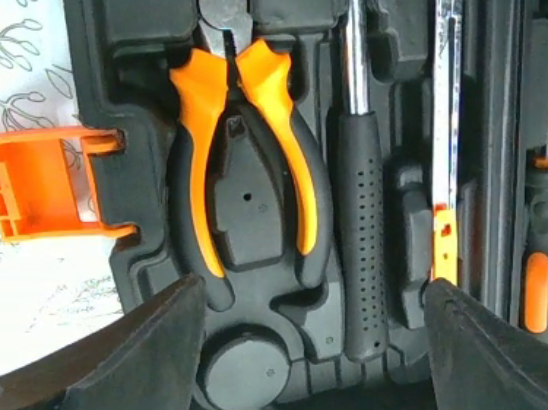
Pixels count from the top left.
For an observer opposite the camera and looking at it, does the black grip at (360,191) appear to the right of the orange latch?
[A] no
[B] yes

A

Sweeping your eyes across this photo in one direction, from which side, left or right, should you start so that the orange latch is seen before the black grip?
[A] right
[B] left

B

